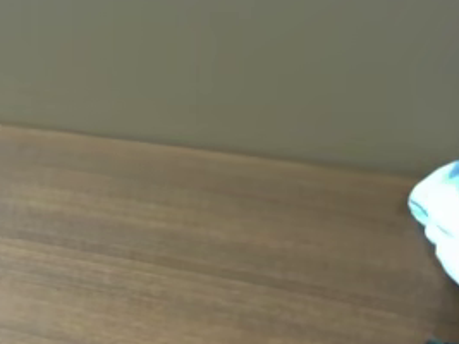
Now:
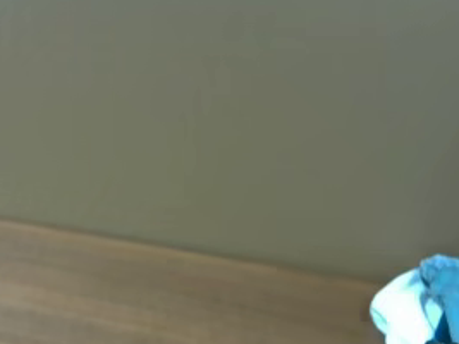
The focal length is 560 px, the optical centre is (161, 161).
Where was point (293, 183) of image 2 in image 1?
[326, 75]
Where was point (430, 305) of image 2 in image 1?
out of view
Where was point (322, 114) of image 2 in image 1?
out of view
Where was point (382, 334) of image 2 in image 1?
[421, 225]
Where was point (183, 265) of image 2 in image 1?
[212, 165]
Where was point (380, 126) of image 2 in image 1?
[422, 7]
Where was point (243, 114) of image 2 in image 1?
[272, 2]
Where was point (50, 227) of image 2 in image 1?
[75, 133]
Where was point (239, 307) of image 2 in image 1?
[271, 203]
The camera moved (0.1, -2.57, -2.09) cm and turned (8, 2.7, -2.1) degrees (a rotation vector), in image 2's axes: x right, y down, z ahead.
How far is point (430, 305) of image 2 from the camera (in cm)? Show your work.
Match in image 1: out of view, so can't triangulate
Depth ≈ 51.7 cm
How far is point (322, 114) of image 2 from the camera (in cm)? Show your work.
Match in image 1: out of view, so can't triangulate
Depth ≈ 58.0 cm
